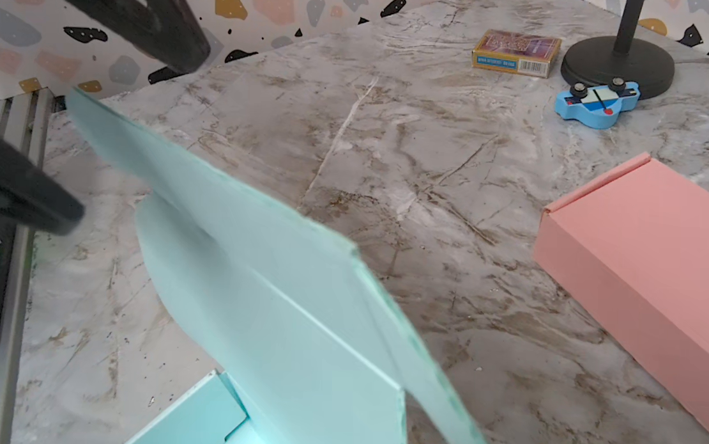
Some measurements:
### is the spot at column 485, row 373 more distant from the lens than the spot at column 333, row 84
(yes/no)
No.

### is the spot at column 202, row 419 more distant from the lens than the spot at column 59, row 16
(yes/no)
No.

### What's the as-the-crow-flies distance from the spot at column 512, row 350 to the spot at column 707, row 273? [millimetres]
118 millimeters.

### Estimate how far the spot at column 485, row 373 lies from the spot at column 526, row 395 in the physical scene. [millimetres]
26 millimeters.

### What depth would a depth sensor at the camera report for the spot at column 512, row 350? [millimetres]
254 millimeters.

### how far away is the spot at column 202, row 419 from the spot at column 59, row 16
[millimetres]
559 millimeters.

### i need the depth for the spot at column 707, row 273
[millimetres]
222 millimeters.

